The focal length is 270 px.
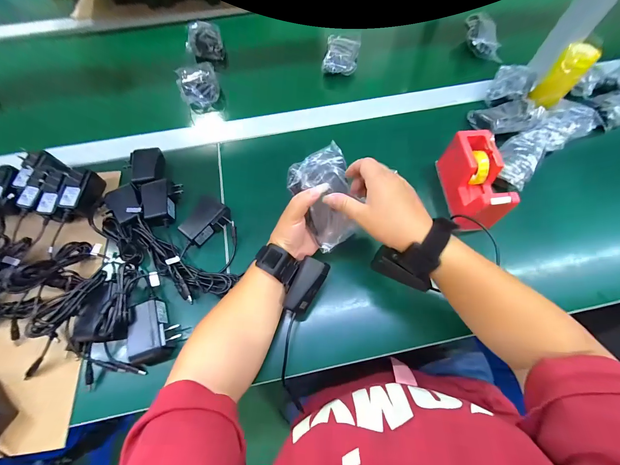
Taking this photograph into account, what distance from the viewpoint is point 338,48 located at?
57.9 cm

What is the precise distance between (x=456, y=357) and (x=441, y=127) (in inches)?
16.38

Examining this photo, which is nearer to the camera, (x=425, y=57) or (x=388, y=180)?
(x=388, y=180)

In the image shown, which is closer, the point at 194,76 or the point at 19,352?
the point at 19,352

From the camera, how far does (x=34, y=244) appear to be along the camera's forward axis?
0.389 meters

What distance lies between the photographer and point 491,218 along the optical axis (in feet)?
1.207

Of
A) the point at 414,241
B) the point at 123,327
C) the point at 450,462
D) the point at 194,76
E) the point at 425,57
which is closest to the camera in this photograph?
the point at 450,462

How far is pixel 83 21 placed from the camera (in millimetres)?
695

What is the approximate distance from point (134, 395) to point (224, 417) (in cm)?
18.9

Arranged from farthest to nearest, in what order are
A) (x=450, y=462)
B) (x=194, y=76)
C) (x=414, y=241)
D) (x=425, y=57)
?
(x=425, y=57) > (x=194, y=76) > (x=414, y=241) > (x=450, y=462)

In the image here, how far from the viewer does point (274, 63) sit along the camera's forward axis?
766 mm

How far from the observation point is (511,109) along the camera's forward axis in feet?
1.524

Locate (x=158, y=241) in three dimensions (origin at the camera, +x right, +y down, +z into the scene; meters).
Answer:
(-0.221, 0.013, 0.398)

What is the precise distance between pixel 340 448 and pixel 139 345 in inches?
10.09

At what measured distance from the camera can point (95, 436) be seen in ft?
1.276

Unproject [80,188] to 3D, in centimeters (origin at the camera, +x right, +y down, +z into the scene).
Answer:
(-34.3, -6.6, 40.5)

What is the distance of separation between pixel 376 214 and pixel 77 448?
50.5 centimetres

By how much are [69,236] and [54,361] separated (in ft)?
0.592

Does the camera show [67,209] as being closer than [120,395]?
No

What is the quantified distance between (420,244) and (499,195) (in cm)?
16.8

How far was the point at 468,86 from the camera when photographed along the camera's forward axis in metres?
0.541

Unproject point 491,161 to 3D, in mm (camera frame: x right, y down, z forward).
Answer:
(251, -98, 376)

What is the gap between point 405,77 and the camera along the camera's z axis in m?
0.935
